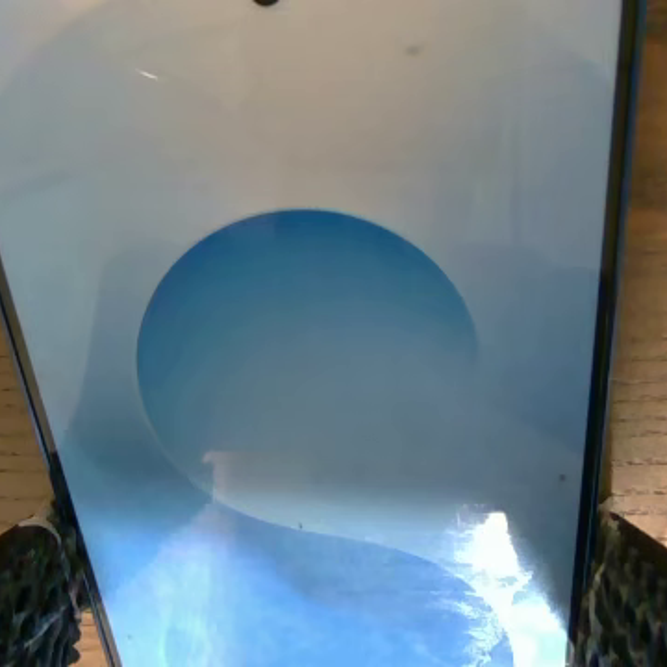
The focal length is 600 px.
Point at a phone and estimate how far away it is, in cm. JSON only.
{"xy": [295, 184], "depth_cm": 7.1}
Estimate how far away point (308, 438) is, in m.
0.08
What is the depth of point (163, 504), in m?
0.09
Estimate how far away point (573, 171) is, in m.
0.07
